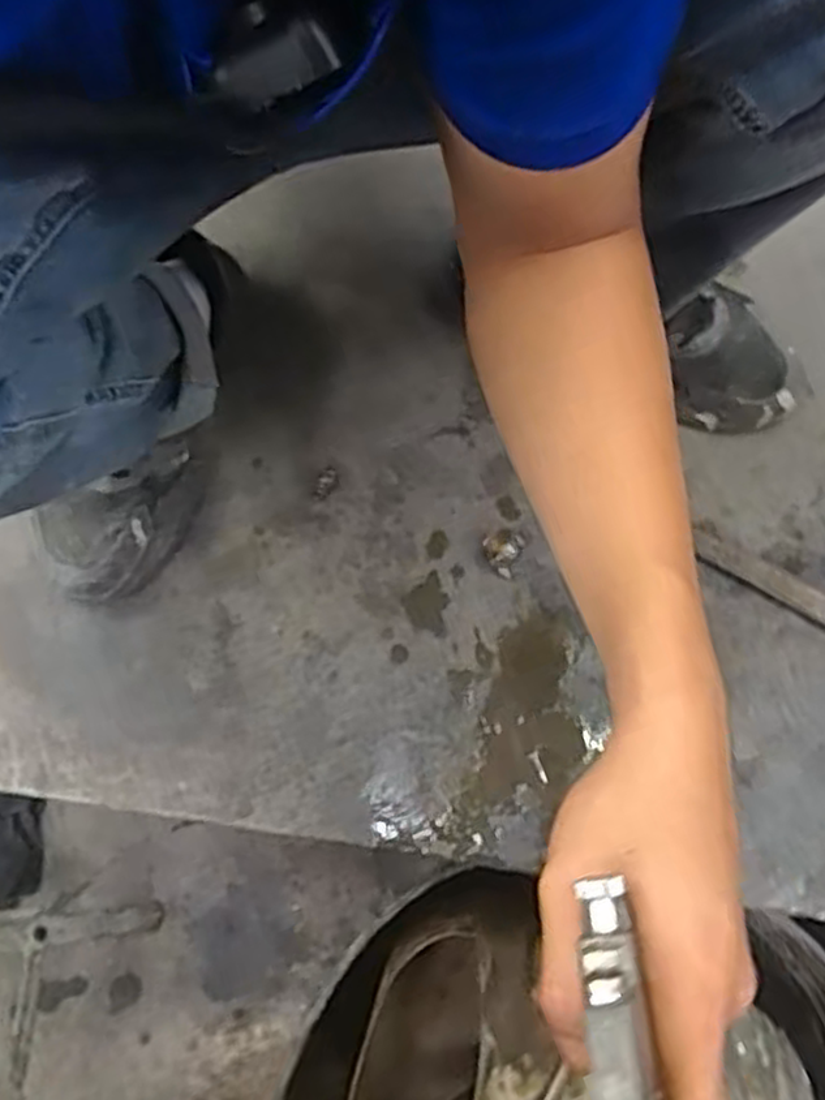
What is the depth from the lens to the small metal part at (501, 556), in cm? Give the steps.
Edges: (516, 529), (496, 573)
True size across the line of sight ≈ 3.7 cm
Apparent size = √((516 - 496)² + (573 - 529)²) = 48 px
Focal length ≈ 900 px
Depth = focal length × true size / apparent size = 900 × 3.7 / 48 = 69.4 cm
